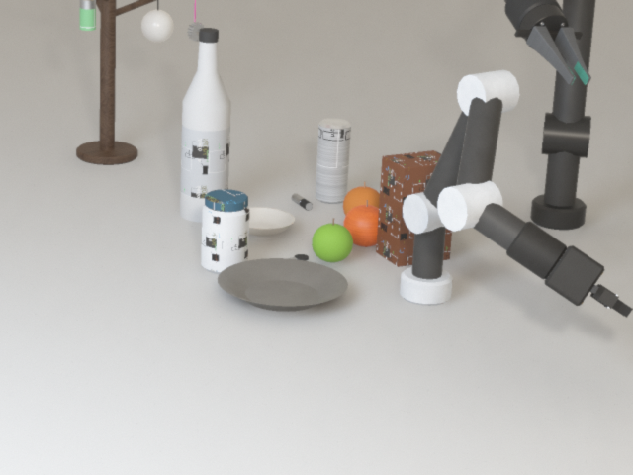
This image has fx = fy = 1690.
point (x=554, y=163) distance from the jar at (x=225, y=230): 0.59 meters
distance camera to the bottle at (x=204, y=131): 2.61 meters
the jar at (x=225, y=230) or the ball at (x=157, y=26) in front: the jar
